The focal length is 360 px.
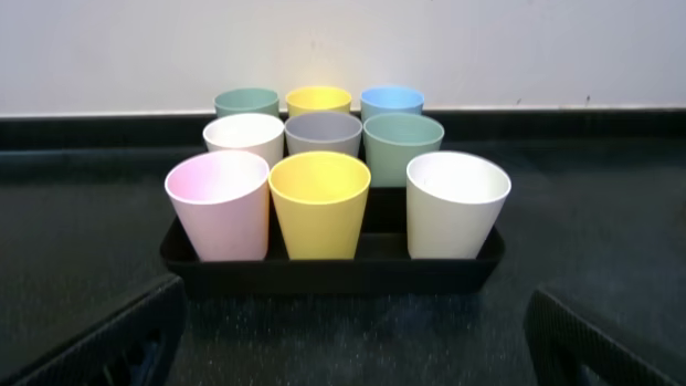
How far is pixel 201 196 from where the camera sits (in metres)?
0.28

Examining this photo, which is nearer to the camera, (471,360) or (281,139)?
(471,360)

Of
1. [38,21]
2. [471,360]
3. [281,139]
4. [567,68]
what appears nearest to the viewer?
[471,360]

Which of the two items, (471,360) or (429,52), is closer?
(471,360)

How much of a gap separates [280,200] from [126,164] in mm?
315

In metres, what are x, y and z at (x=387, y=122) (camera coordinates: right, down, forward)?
(0.045, -0.073, 0.368)

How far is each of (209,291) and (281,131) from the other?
152 millimetres

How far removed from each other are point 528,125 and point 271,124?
1.197 feet

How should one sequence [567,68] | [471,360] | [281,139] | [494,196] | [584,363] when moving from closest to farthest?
[584,363]
[471,360]
[494,196]
[281,139]
[567,68]

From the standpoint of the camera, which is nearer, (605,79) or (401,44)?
(401,44)

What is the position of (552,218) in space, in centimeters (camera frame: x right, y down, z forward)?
(21.7, 2.6, 37.2)

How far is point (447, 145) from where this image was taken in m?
0.50

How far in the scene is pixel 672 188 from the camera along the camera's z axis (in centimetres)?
42.7

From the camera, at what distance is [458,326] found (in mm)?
260

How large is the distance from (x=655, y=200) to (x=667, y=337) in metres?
0.21

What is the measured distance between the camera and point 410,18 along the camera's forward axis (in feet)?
1.41

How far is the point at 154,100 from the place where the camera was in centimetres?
45.7

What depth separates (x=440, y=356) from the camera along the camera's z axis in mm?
240

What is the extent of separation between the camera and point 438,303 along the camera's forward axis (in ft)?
0.91

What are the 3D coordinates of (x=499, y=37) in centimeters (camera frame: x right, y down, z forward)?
(19.7, -19.5, 44.9)

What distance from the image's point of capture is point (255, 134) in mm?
346

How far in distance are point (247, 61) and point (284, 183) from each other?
236 mm

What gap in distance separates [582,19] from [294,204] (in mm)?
453
